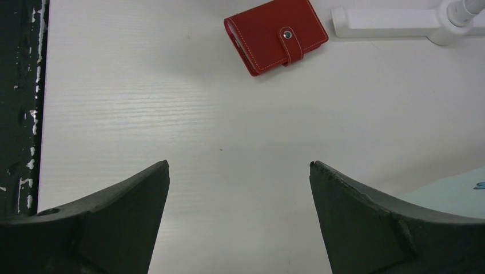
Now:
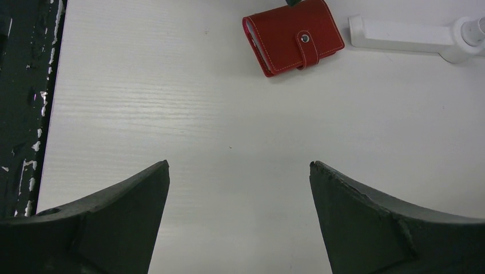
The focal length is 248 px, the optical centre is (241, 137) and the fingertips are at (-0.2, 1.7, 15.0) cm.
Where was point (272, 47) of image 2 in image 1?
[255, 46]
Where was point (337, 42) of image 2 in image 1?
[320, 35]
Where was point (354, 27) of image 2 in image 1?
[337, 18]
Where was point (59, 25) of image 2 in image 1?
[42, 43]
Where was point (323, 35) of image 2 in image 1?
[306, 29]
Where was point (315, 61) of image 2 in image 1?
[299, 56]
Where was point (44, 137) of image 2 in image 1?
[38, 155]
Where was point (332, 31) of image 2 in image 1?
[314, 24]
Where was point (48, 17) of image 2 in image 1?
[31, 37]
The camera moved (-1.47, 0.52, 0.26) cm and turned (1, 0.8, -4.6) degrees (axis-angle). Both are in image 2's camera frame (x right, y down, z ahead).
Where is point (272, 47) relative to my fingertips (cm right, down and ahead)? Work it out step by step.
In image 1: (255, 46)
Lens distortion: small
Without the rotation = (255, 46) rotated by (-1, -0.8, 4.6) degrees = (258, 52)
Parallax in x = 258 - 272 = -14 px
Pixels from centre = 258 - 241 = 17 px
Depth = (focal length * move right - pixels from centre * move ahead) / parallax = (248 * (-1.47) - 17 * 0.26) / (-14) = (-364.56 - 4.42) / (-14) = -368.98 / (-14) = 26.4 cm
Right of the camera = (x - centre x) * depth / focal length = (272 - 241) * 26.4 / 248 = 3.3 cm
Down from the camera = (y - centre y) * depth / focal length = (47 - 137) * 26.4 / 248 = -9.6 cm
Offset = (right, down, depth) - fingertips = (3.3, -9.6, 26.4) - (-0.2, 1.7, 15.0) = (3.5, -11.3, 11.4) cm
Is that point where the fingertips would close? no
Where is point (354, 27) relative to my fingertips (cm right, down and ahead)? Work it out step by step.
In image 1: (337, 18)
Lens distortion: small
Without the rotation = (337, 18) rotated by (-1, -0.8, 4.6) degrees = (341, 32)
Parallax in x = 341 - 354 = -13 px
Pixels from centre = 341 - 241 = 100 px
Depth = (focal length * move right - pixels from centre * move ahead) / parallax = (248 * (-1.47) - 100 * 0.26) / (-13) = (-364.56 - 26) / (-13) = -390.56 / (-13) = 30.0 cm
Right of the camera ~ 13.9 cm
Down from the camera ~ -13.6 cm
Offset = (right, down, depth) - fingertips = (13.9, -13.6, 30.0) - (-0.2, 1.7, 15.0) = (14.1, -15.3, 15.0) cm
Is that point where the fingertips would close? no
